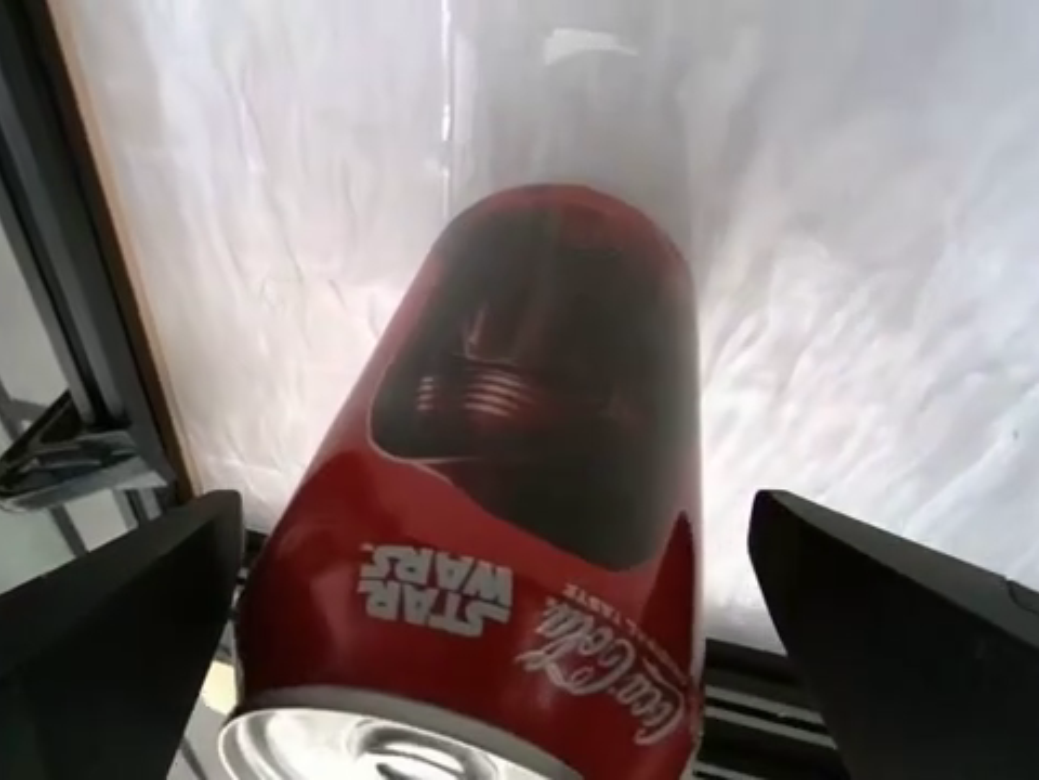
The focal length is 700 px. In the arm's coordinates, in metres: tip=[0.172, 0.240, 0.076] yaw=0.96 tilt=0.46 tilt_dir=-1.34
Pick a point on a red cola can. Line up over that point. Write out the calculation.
Red cola can: pixel (531, 412)
Going straight down, the gripper lands at: (488, 519)
Gap right in the image ≈ 0.005 m
Gap up in the image ≈ 0.018 m
Image right, in the arm's axes = (cos(yaw), sin(yaw)) = (cos(0.96), sin(0.96)) = (0.574, 0.819)
Image up, in the arm's axes = (-sin(yaw), cos(yaw)) = (-0.819, 0.574)
Move = gap right × image right + gap up × image up = 0.005 × (0.574, 0.819) + 0.018 × (-0.819, 0.574) = (-0.012, 0.014) m
New position = tip + move = (0.172, 0.240) + (-0.012, 0.014) = (0.160, 0.254) m
Distance to move = √((-0.012)² + 0.014²) = 0.018 m
Lined up before moving (within 0.02 m)? 0.018 < 0.02, so yes
